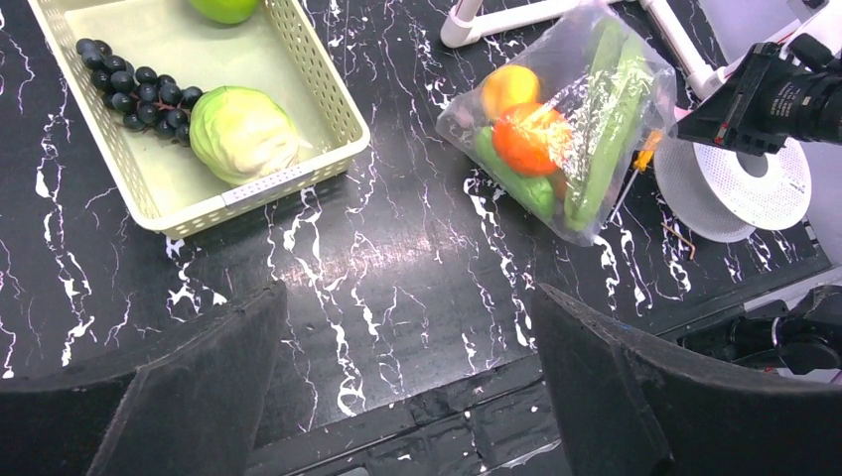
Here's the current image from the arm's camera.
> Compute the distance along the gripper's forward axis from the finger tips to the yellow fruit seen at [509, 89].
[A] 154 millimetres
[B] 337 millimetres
B
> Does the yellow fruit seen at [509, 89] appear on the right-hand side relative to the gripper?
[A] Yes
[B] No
A
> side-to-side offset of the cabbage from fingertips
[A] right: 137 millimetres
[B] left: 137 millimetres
B
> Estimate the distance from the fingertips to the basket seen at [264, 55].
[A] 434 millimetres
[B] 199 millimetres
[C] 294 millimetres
A
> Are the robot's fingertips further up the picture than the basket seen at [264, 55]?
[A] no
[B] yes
A
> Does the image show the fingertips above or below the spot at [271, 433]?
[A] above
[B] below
A
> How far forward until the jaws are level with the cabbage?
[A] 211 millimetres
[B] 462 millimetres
A
